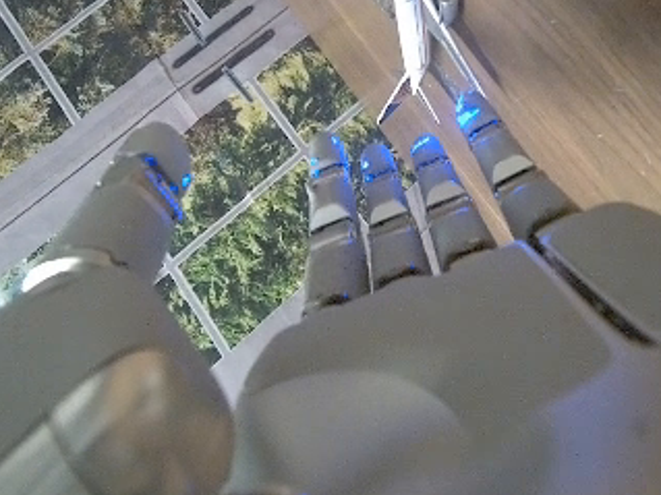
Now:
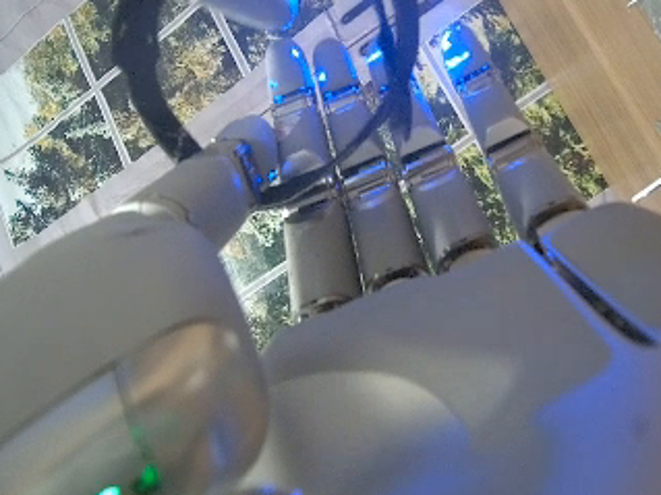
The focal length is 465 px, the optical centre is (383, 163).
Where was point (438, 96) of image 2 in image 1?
[268, 122]
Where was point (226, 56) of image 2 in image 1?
[53, 107]
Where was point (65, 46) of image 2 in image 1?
out of view
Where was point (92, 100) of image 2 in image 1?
out of view
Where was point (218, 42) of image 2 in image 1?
[44, 94]
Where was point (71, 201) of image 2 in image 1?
out of view
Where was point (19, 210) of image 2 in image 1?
out of view
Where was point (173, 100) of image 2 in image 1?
out of view
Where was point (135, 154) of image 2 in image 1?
out of view
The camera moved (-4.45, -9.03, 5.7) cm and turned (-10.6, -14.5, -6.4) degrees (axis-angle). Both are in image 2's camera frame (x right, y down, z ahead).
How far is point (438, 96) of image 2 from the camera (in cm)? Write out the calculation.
In image 1: (268, 122)
Lens distortion: small
Corrected for the turn = (268, 122) rotated by (10.6, 14.5, 6.4) degrees = (396, 29)
Parallax in y = 29 - 96 = -67 px
Pixels from centre = 29 - 163 = -134 px
Depth = (focal length * move down - pixels from centre * move ahead) / parallax = (465 * (-9.03) - (-134) * 5.7) / (-67) = (-4198.95 - (-763.8)) / (-67) = -3435.15 / (-67) = 51.3 cm
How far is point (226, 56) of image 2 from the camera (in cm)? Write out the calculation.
In image 1: (53, 107)
Lens distortion: small, but non-square pixels can throw off triangulation
Estimated depth ≈ 57.5 cm
